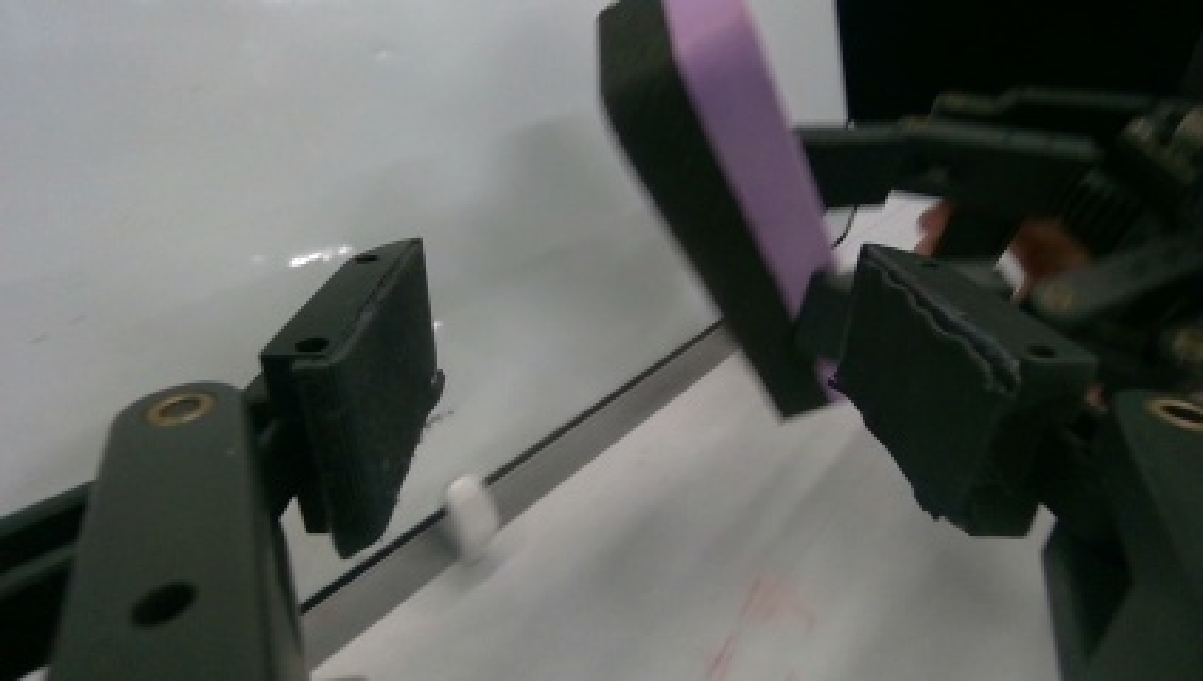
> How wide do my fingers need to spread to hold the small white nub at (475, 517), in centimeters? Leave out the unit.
1.5
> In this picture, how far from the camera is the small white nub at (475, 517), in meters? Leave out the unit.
0.183
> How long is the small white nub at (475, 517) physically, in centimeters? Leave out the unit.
2.5
